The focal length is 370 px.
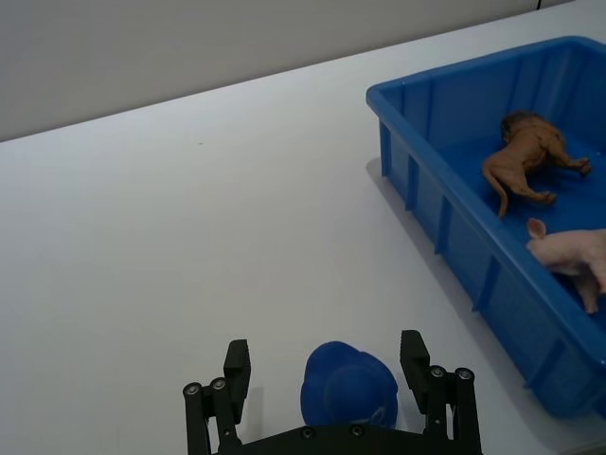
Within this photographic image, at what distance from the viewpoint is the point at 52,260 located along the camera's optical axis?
282mm

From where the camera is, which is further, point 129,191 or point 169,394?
point 129,191

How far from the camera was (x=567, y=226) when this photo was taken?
0.240 m

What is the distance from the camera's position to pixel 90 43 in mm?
429

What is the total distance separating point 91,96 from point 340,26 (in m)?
0.332

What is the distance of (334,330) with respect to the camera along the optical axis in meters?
0.213

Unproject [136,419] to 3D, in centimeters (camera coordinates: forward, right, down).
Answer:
(18.8, -8.5, 10.1)

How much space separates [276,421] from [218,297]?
0.085 metres

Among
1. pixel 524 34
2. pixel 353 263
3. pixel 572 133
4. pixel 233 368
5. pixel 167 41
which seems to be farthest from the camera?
pixel 524 34

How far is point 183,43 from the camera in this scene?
1.494 ft

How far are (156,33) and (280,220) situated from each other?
316 millimetres

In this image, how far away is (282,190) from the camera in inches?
12.19

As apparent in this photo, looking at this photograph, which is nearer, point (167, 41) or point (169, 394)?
point (169, 394)

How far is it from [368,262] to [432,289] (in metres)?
0.043

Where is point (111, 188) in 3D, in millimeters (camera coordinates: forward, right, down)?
(343, -179, -31)

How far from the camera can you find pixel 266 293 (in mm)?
236

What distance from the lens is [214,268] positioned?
256 millimetres

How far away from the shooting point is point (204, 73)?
0.485 meters

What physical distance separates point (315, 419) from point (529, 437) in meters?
0.098

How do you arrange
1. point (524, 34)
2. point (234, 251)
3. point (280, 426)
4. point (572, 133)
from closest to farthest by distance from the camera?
point (280, 426), point (234, 251), point (572, 133), point (524, 34)

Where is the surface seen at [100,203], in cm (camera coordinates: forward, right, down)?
(32.8, -18.0, -1.6)

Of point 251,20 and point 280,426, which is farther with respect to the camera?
point 251,20

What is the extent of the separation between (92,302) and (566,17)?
25.44 inches
